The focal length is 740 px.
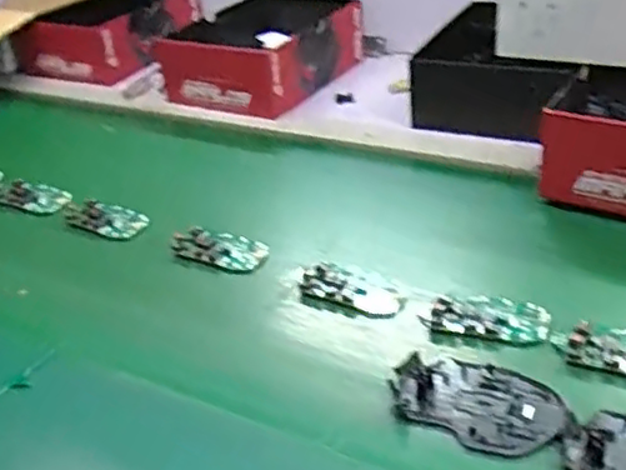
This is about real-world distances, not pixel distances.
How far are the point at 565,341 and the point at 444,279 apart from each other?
295mm

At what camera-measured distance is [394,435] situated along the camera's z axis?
0.500 meters

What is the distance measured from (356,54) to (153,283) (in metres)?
0.541

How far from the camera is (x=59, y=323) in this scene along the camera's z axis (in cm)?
64.2

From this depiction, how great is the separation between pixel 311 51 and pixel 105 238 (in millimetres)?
391

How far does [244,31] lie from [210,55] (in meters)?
0.171

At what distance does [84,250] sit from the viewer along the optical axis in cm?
75.0

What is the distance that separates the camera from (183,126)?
1018 millimetres

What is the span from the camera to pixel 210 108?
0.988 metres

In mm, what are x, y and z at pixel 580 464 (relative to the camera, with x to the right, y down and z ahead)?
(166, 143, 458)

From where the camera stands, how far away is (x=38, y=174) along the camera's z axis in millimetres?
1021

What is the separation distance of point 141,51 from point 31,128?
21.2 cm

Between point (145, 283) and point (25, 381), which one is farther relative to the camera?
point (145, 283)

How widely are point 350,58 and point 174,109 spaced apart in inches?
10.27

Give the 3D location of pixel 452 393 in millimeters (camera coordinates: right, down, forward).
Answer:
(99, 112, 520)

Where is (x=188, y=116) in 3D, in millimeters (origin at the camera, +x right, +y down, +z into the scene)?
(-172, -163, 1022)

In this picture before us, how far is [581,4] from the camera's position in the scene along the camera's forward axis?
28.59 inches

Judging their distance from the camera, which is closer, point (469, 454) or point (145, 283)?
point (469, 454)

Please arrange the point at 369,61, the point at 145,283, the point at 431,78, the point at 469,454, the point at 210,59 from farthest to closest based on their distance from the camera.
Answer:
the point at 369,61 > the point at 210,59 > the point at 431,78 > the point at 145,283 > the point at 469,454

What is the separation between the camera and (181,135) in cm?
101.6

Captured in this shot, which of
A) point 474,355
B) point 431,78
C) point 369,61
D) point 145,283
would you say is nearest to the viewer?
point 474,355

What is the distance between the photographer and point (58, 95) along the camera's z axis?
105.7 centimetres

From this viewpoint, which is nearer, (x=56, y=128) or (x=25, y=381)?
(x=25, y=381)
